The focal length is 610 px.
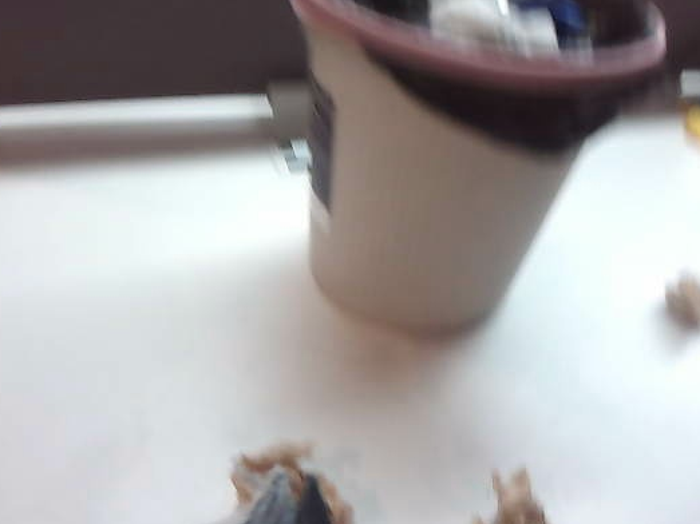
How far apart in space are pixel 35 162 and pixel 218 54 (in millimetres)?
229

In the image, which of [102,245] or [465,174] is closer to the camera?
[465,174]

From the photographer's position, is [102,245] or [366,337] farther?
[102,245]

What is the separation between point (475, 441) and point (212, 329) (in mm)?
222

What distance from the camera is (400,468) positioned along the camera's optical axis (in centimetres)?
41.6

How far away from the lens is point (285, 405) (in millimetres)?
445

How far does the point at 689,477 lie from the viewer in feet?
1.428

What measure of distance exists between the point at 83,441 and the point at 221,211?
0.897 ft

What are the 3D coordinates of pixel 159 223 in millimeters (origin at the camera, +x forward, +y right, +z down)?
(590, -184, -37)

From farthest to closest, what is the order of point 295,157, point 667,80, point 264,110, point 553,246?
point 667,80
point 264,110
point 295,157
point 553,246

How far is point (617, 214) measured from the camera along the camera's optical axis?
693 mm

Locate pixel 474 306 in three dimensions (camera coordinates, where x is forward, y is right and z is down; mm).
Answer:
(493, 101, 36)

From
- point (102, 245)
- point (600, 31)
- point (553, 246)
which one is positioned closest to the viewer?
point (600, 31)

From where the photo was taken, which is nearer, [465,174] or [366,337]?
[465,174]

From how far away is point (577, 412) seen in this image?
469 mm

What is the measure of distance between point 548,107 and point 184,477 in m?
0.320

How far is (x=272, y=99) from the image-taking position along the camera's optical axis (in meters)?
0.734

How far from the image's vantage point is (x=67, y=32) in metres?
0.625

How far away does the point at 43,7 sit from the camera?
0.603 m

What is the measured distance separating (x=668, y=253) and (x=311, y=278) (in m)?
0.385

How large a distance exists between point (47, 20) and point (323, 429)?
494 millimetres

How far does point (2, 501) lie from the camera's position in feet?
1.218

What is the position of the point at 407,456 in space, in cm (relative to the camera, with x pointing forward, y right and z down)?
(42.4, 4.0, 13.5)
